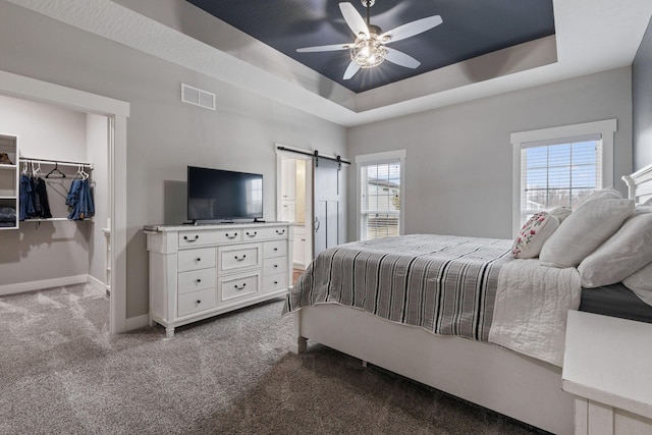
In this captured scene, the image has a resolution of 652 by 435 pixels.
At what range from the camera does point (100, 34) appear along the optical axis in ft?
8.86

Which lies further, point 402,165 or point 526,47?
point 402,165

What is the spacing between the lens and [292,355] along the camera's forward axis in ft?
7.90

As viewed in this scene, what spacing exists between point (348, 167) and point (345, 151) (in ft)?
0.96

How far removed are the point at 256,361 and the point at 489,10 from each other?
3.59m

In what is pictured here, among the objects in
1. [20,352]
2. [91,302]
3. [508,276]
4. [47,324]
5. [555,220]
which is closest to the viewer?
[508,276]

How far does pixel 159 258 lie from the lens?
286 centimetres

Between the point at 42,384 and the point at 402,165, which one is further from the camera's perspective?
the point at 402,165

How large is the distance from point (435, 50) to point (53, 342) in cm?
467

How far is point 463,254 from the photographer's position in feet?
6.99

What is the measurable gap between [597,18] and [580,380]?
9.69 feet

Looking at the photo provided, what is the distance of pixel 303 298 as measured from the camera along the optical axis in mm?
2381

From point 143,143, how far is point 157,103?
1.45 ft

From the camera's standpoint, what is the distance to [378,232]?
211 inches

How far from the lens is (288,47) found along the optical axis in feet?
11.4

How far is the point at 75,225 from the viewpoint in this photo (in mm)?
4578

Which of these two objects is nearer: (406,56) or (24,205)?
(406,56)

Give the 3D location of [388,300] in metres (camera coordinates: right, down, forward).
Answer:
(0.39, 0.52, 1.96)

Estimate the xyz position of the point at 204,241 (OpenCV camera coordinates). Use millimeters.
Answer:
(-1171, 235, 2986)

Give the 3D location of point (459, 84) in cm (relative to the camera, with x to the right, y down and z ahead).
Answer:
(163, -163, 379)

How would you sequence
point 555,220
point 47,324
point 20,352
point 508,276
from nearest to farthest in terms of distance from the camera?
point 508,276, point 555,220, point 20,352, point 47,324

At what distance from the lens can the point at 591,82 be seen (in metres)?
3.37

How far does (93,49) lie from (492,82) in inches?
160
